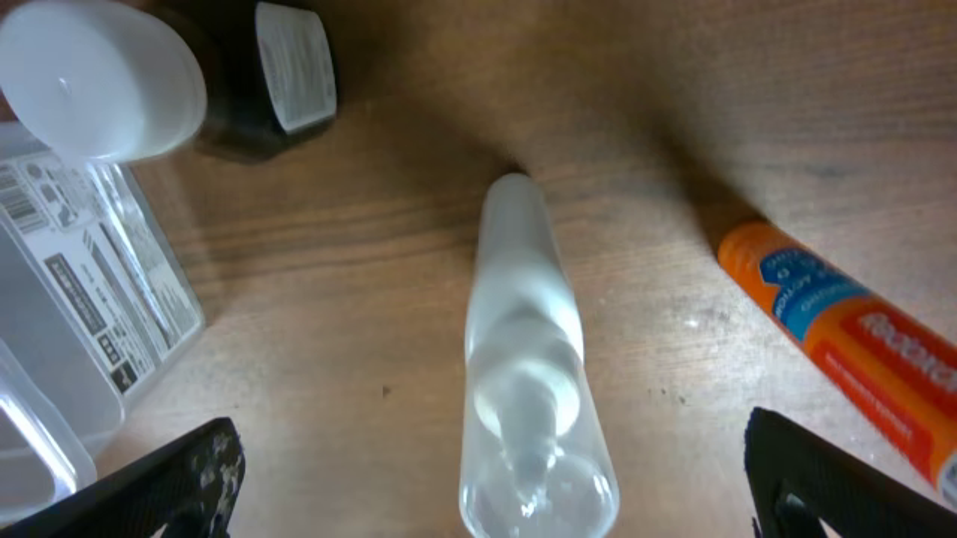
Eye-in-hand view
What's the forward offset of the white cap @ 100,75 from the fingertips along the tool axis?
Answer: around 0.022 metres
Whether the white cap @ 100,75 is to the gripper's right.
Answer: no
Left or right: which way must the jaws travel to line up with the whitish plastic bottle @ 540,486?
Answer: right
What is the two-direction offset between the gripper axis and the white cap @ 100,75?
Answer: 0.068 metres to the left, 0.067 metres up
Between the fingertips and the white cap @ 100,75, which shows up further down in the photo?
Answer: the fingertips
